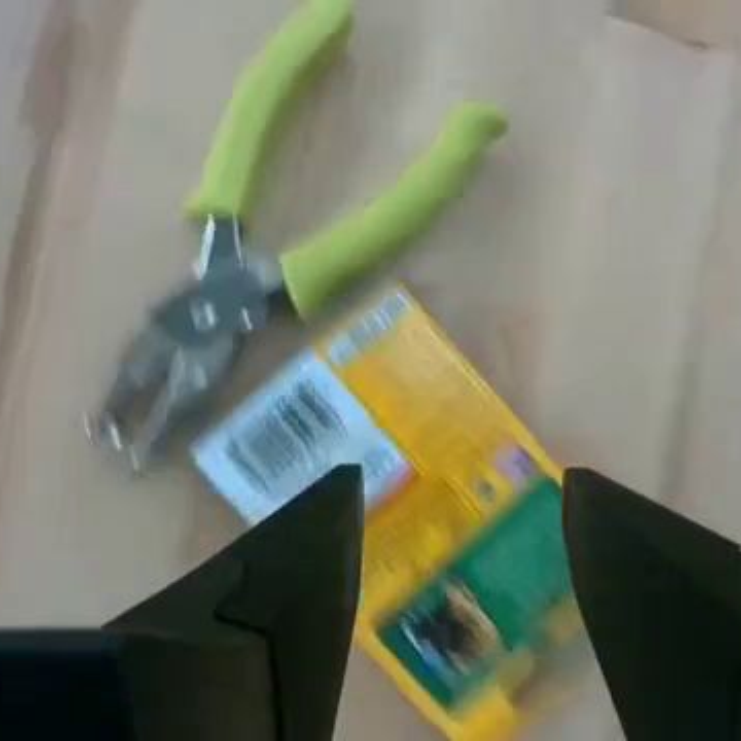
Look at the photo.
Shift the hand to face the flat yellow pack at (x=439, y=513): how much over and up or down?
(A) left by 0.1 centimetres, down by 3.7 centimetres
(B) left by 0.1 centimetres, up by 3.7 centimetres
(A) left by 0.1 centimetres, down by 3.7 centimetres

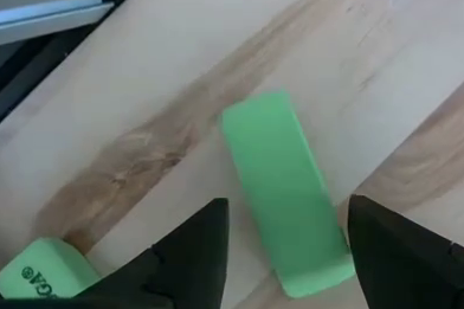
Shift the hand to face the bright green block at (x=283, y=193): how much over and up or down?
left by 0.5 centimetres, up by 1.1 centimetres

